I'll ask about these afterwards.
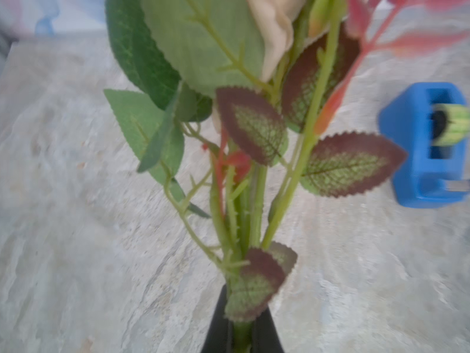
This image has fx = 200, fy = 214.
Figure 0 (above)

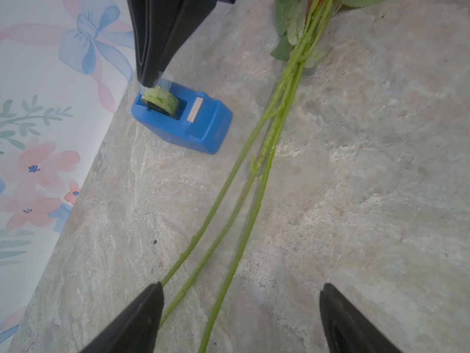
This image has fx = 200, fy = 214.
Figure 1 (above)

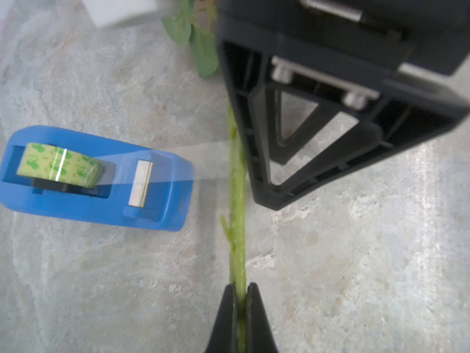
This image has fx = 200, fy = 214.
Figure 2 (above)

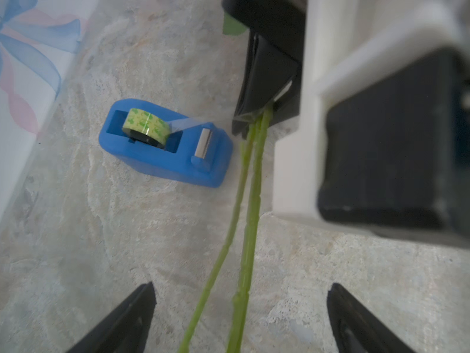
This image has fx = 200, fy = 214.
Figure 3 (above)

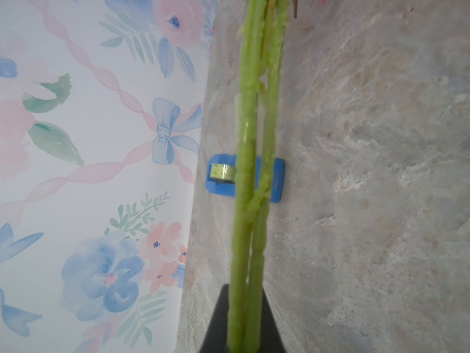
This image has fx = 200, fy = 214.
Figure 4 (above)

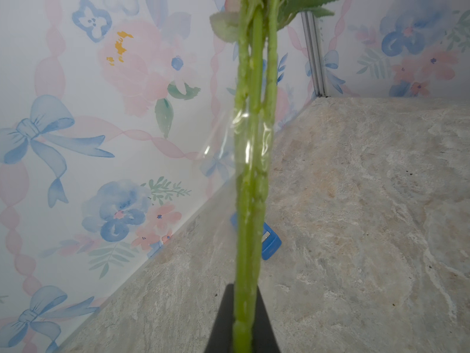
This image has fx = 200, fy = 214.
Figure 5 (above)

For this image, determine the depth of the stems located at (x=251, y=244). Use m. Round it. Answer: 0.07
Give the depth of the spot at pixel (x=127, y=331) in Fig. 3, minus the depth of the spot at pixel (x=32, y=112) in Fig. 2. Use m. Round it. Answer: -0.13
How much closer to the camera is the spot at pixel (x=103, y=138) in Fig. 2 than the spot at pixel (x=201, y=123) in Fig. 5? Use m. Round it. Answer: 0.43
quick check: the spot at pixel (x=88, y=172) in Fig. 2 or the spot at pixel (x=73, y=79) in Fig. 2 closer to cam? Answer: spot at pixel (x=88, y=172) in Fig. 2
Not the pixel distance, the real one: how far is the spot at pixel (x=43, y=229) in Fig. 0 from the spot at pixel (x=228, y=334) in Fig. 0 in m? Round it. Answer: 0.28
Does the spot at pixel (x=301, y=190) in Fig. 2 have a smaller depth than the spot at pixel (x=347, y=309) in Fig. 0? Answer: yes
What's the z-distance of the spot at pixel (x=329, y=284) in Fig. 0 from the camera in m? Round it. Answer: 0.19
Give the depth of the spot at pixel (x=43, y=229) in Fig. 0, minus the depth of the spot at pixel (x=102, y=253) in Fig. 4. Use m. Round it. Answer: -0.15
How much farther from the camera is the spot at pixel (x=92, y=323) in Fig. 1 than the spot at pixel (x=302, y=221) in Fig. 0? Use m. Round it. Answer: 0.03
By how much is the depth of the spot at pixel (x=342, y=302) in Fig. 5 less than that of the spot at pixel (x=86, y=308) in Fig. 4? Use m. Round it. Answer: 0.07
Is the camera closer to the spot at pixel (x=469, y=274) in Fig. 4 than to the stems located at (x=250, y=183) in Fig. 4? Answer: no
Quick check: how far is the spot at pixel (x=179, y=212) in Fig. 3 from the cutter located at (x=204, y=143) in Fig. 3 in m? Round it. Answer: 0.08
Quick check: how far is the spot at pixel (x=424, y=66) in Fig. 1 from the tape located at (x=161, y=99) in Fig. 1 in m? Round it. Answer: 0.23
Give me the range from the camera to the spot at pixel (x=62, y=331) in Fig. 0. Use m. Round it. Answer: 0.20
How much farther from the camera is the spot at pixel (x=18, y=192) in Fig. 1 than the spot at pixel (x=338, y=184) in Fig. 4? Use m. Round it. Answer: 0.14
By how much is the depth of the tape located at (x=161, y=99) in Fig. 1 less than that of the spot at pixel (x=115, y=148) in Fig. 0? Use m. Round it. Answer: 0.04
